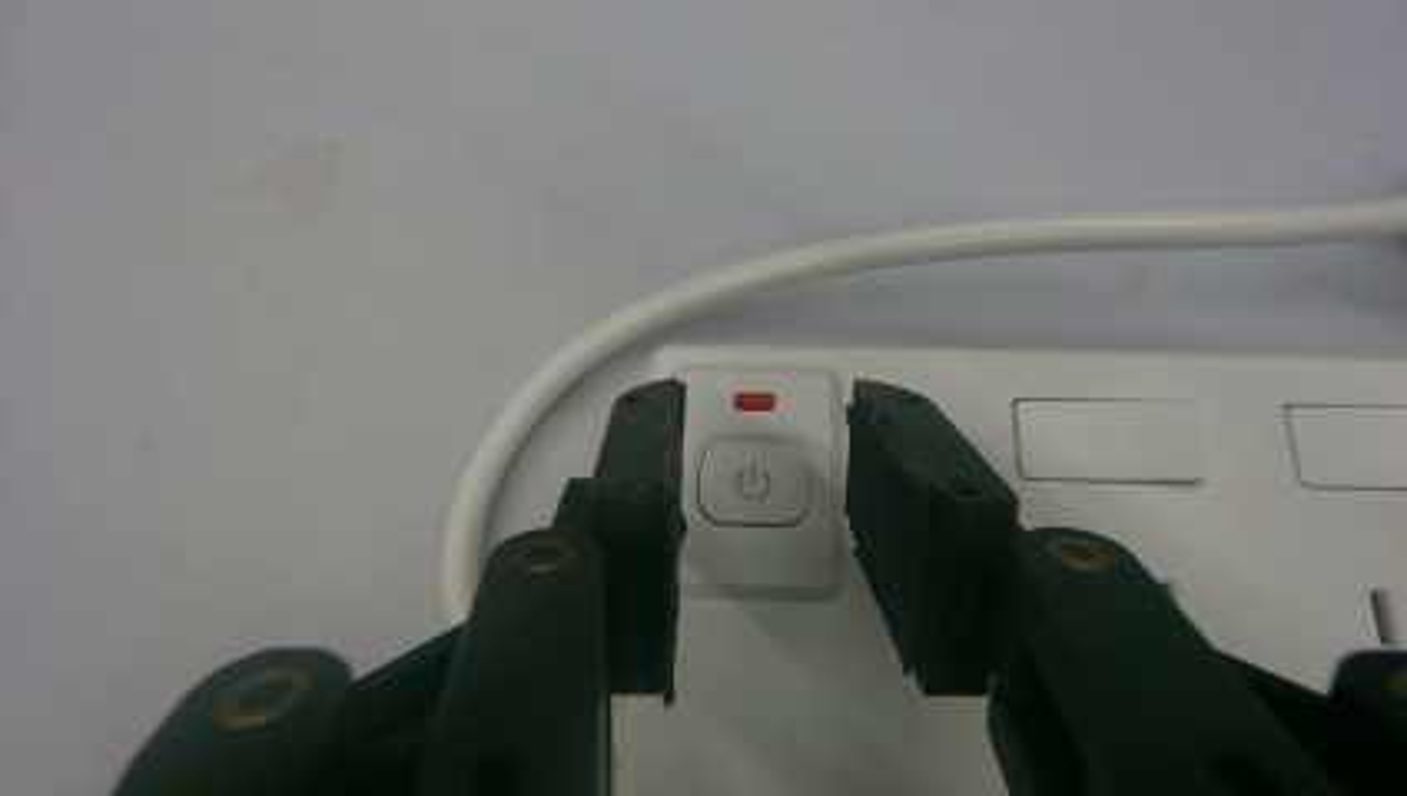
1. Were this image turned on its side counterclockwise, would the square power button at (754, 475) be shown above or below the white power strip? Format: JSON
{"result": "below"}
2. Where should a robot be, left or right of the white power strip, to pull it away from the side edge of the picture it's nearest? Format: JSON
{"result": "left"}
